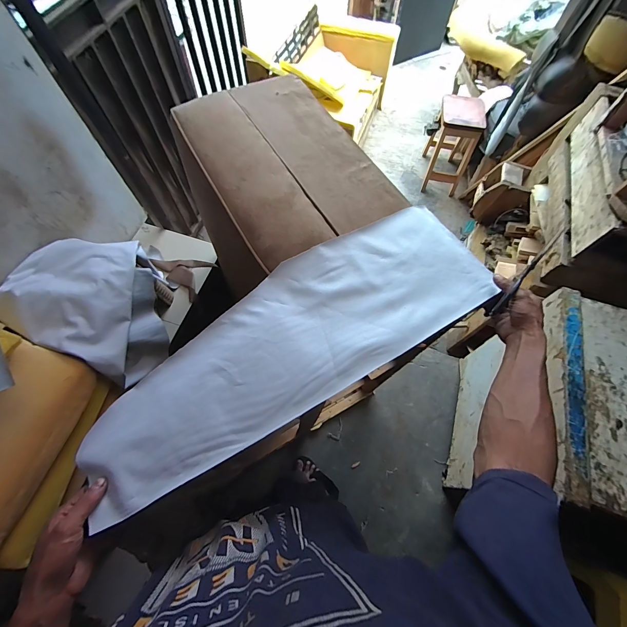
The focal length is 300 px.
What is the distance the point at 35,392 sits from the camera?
760 mm

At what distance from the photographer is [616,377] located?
2.581 feet

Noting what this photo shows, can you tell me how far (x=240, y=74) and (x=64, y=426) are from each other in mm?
1894

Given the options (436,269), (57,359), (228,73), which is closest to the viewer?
(436,269)

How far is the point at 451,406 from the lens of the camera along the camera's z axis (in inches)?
54.84

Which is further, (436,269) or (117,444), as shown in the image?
(436,269)

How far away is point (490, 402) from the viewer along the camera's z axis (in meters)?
0.45

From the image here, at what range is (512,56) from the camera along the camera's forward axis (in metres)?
1.81

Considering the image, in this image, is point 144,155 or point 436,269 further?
point 144,155

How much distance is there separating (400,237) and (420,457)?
1093 millimetres

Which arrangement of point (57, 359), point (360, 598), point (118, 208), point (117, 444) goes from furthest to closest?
point (118, 208) > point (57, 359) > point (117, 444) > point (360, 598)

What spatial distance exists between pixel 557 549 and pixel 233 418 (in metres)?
0.40

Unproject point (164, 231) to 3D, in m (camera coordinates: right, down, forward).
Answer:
(-0.636, -0.351, 1.291)

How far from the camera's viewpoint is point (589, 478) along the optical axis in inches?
26.49

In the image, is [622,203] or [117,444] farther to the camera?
[622,203]

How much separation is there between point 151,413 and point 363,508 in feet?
3.65

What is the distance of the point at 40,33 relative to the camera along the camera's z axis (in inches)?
28.00

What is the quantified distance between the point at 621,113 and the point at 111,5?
64.96 inches

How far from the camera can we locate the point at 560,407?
76.5 cm

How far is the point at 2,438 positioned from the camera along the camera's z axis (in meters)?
0.71

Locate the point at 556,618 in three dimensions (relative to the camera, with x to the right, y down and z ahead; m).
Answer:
(0.176, 0.221, 0.218)

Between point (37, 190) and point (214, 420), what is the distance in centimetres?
92.8

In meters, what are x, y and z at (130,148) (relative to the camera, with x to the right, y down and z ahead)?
(-0.772, -0.697, 1.268)
